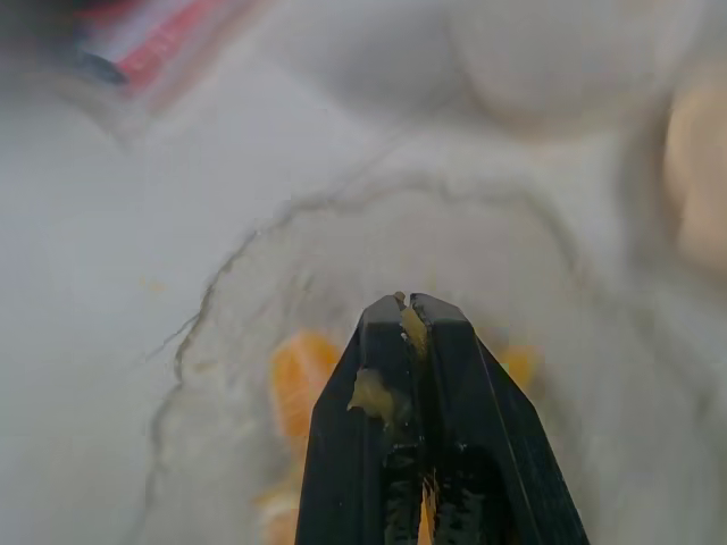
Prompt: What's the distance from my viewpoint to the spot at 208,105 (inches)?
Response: That's 13.1 in.

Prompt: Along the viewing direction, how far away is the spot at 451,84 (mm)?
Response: About 286 mm.

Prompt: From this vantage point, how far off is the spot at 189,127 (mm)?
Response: I'd say 324 mm.

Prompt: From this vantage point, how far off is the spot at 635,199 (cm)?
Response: It's about 21.3 cm away.

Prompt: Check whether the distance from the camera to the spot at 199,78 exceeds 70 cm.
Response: no

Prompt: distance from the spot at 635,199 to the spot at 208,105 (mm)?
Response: Around 289 mm, point to point.

